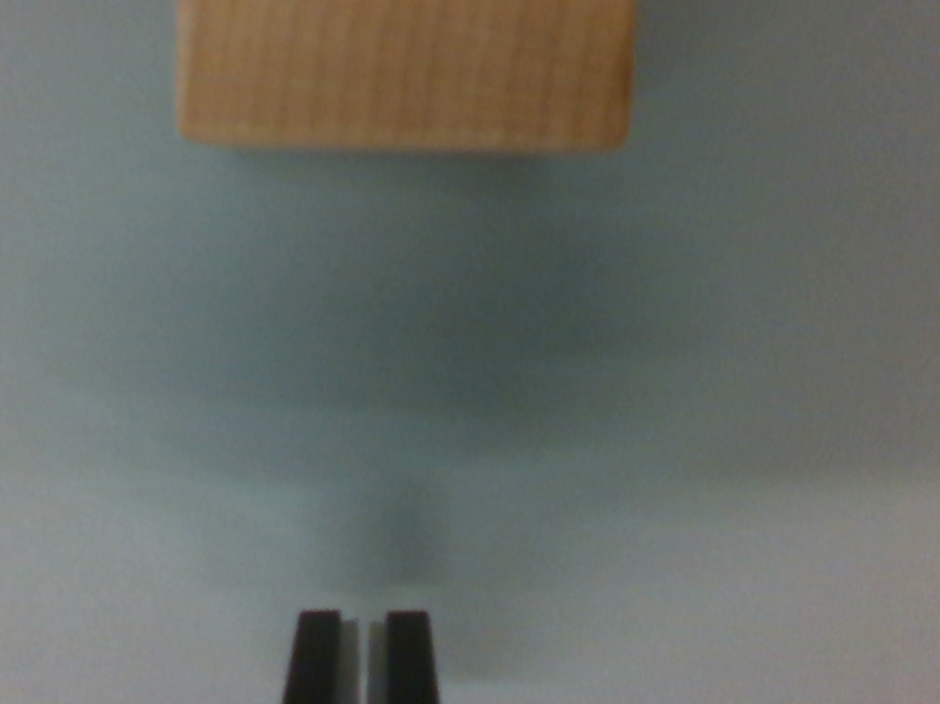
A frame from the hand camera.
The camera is 0.159 m above the table.
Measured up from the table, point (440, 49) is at 0.044 m.
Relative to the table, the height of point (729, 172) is 0.000 m.
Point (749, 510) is 0.000 m above the table.
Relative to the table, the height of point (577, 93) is 0.044 m.
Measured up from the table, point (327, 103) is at 0.043 m.
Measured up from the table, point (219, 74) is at 0.043 m.
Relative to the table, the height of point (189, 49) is 0.043 m.
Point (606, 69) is 0.044 m above the table.
